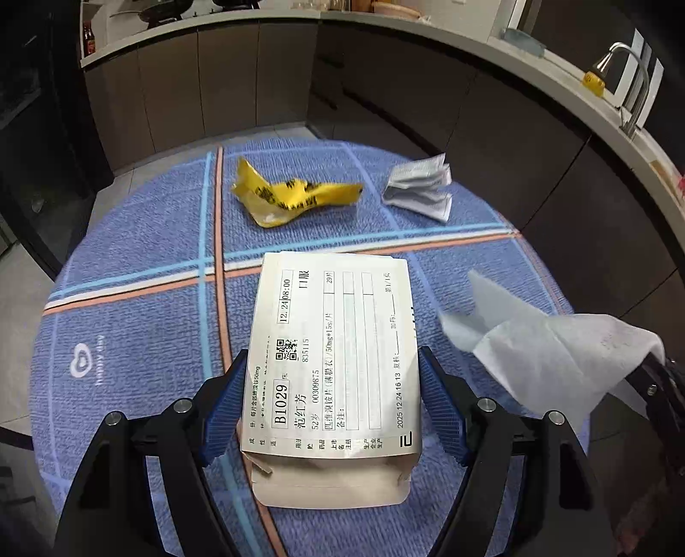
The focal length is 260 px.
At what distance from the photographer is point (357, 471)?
0.092 m

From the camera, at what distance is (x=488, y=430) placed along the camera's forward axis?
0.061 meters

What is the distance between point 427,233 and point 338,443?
203 mm

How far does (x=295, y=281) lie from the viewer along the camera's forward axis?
0.123 m

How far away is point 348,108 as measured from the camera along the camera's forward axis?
40.92 inches

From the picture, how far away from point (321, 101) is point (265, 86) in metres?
0.326

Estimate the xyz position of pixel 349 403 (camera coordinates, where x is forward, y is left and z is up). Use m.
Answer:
(0.097, -0.003, -0.050)

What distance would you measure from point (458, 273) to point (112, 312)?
11.41 inches

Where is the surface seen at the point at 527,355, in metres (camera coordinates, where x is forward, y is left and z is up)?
(0.098, -0.087, -0.035)

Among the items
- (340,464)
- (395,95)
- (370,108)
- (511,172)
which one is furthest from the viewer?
(370,108)

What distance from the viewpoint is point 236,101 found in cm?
112.1

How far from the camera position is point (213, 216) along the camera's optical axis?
209mm

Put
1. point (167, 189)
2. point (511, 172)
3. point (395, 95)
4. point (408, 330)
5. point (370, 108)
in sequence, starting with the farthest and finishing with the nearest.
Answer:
point (370, 108) > point (395, 95) > point (511, 172) > point (167, 189) > point (408, 330)

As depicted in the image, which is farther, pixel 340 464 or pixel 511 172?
pixel 511 172

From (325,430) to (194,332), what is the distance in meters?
0.112

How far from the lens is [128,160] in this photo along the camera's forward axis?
100.5 centimetres

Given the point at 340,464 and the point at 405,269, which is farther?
the point at 405,269

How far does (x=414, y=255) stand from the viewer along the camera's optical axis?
22.1cm

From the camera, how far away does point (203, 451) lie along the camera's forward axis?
5.5 cm

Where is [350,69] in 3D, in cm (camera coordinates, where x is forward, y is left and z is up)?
(90.1, -4.0, 92.8)

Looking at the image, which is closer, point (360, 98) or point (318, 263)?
point (318, 263)

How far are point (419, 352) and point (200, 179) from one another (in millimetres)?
259

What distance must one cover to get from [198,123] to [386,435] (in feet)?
5.202
